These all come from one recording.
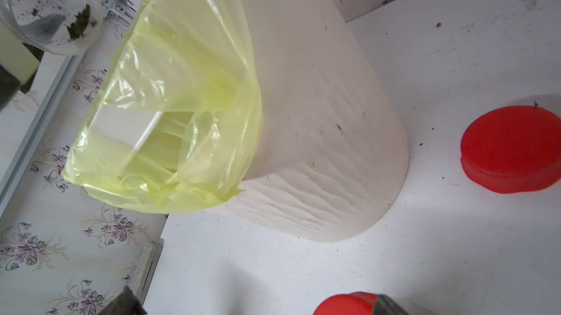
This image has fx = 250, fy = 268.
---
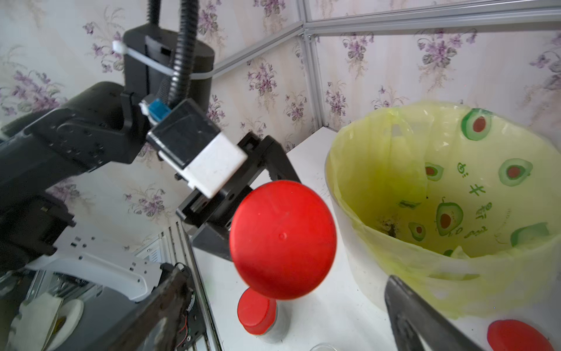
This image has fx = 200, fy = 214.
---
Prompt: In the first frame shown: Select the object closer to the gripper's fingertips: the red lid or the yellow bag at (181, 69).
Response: yellow bag

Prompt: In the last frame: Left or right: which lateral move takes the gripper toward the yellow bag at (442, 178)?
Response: right

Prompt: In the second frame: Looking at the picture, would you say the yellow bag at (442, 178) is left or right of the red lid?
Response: right

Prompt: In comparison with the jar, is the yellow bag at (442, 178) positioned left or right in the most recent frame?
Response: right

